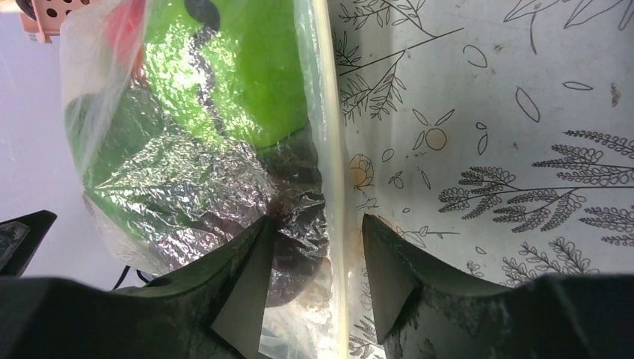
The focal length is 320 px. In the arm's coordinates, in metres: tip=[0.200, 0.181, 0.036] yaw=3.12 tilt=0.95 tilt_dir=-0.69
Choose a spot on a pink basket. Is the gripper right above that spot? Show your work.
Pink basket: at (47, 24)
Going straight down, the gripper lands at: (318, 222)
Gap right in the picture: about -0.350 m
Gap up in the picture: about 0.111 m
Picture right, in the arm's axes = (cos(yaw), sin(yaw)) = (cos(3.12), sin(3.12)) = (-1.000, 0.022)
Picture up, in the arm's axes = (-sin(yaw), cos(yaw)) = (-0.022, -1.000)
Move = gap right * picture right + gap up * picture up = -0.350 * (-1.000, 0.022) + 0.111 * (-0.022, -1.000) = (0.348, -0.119) m
Target = tip + move = (0.200, 0.181) + (0.348, -0.119) = (0.548, 0.062) m
Distance to move = sqrt(0.348^2 + (-0.119)^2) = 0.368 m
Lined up (within 0.02 m)? 0.368 >= 0.02, so no
